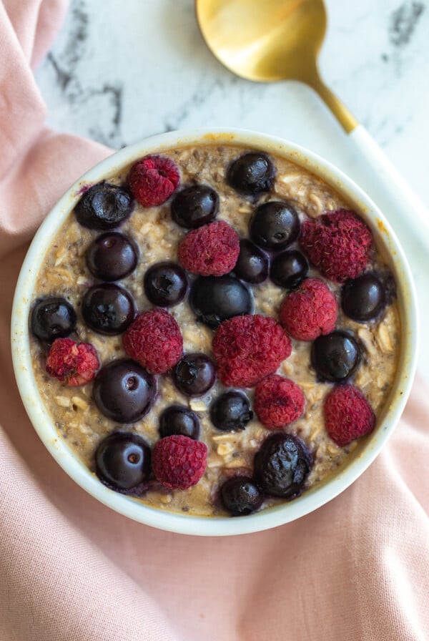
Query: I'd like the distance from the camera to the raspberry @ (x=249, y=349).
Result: approx. 258 mm
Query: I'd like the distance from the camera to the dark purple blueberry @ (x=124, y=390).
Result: approx. 257 mm
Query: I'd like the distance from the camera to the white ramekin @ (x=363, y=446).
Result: approx. 268 mm
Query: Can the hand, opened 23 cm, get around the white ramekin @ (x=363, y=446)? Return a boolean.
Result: true
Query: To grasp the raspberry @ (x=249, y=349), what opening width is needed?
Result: approx. 19 mm
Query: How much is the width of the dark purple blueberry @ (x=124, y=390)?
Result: approx. 16 mm
